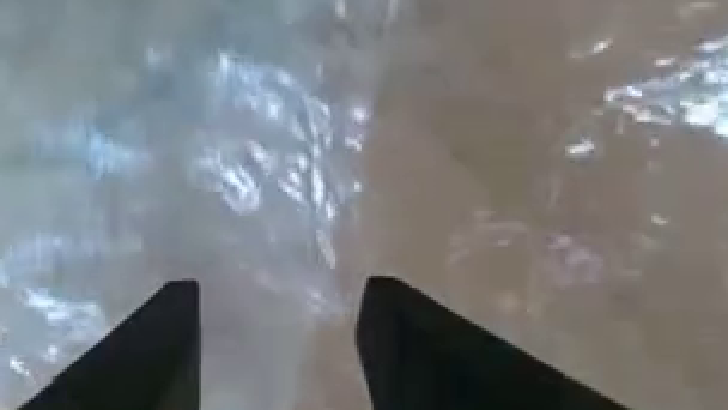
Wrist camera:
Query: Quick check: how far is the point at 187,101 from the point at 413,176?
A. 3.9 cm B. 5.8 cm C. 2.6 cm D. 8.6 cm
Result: B
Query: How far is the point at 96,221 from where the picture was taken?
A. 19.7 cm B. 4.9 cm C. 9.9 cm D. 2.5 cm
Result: A
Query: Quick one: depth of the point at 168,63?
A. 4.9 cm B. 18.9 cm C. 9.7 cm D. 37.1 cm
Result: B
